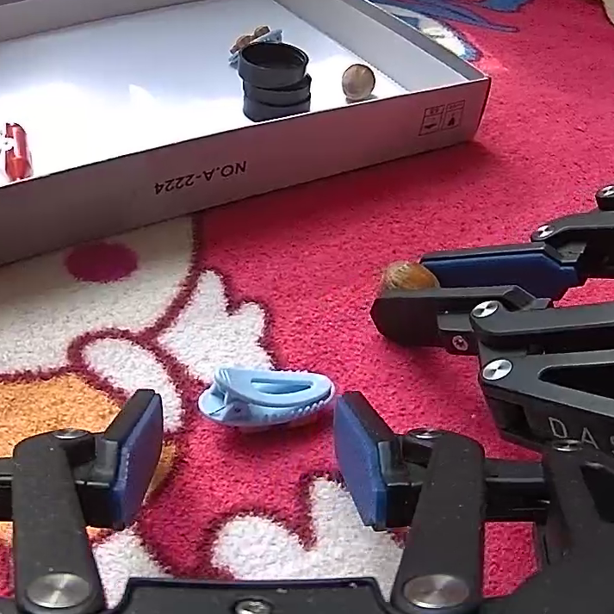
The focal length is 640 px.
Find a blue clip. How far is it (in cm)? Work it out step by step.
Pixel: (244, 400)
Edge pixels: (264, 428), (267, 370)
Apparent span = sqrt((267 - 264)^2 + (428 - 370)^2) = 58 px
True span: about 1.6 cm
Distance from the camera = focal length * true span / apparent span = 640 * 1.6 / 58 = 17.7 cm
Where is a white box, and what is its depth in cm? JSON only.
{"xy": [119, 81], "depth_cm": 33.1}
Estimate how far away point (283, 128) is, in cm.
24.3
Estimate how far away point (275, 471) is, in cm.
16.8
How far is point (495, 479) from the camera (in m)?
0.094
